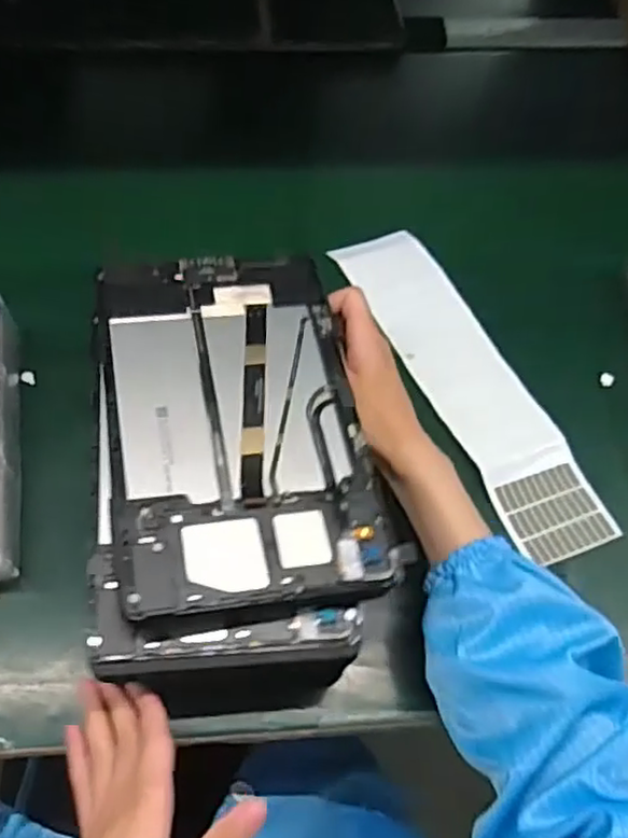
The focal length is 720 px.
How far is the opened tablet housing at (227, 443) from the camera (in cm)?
43.4
